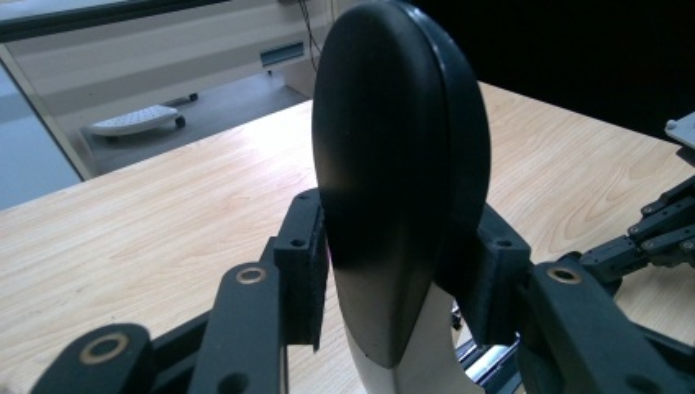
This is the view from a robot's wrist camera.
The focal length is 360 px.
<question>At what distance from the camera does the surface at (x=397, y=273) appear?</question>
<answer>7.6 centimetres</answer>
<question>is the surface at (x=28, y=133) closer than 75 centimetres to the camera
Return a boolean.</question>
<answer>false</answer>
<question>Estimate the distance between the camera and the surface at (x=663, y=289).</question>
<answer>30.0 centimetres</answer>
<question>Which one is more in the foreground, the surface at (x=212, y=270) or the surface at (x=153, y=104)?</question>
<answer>the surface at (x=212, y=270)</answer>
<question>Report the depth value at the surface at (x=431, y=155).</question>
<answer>6.4 centimetres</answer>
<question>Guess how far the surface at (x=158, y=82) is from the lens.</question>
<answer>135.9 centimetres</answer>
